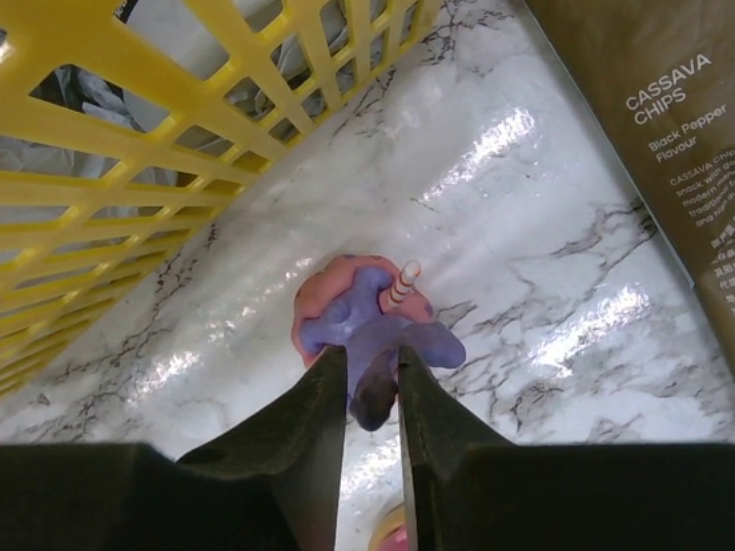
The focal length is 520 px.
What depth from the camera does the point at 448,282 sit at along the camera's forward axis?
0.23 m

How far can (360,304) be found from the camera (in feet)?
0.66

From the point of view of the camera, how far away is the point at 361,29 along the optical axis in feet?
0.49

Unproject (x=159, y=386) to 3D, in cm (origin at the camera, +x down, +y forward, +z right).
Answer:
(5.2, 24.7, -9.7)

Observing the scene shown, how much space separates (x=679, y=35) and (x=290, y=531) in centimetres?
20.1

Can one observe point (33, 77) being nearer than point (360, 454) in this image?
Yes

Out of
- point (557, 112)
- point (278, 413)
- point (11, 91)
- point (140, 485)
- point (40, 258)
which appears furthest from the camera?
point (557, 112)

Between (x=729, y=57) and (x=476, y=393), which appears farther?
(x=476, y=393)

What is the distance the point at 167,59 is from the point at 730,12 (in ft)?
0.60

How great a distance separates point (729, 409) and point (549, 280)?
3.85 inches

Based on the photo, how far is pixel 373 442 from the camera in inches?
9.34

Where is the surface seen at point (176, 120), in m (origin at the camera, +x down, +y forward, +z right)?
(-0.033, 0.115, -0.041)

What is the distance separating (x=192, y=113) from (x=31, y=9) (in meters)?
0.06

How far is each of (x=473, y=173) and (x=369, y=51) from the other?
7.4 cm

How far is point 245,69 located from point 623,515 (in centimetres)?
11.6

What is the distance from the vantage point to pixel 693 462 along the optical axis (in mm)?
32

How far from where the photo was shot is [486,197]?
22.5cm

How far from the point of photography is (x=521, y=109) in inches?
8.68

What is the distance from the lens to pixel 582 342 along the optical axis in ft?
0.73

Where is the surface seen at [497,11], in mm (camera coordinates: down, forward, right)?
(-111, 219, 55)

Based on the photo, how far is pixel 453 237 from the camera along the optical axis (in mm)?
227

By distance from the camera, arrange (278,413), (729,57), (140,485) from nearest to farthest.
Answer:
(140,485), (278,413), (729,57)
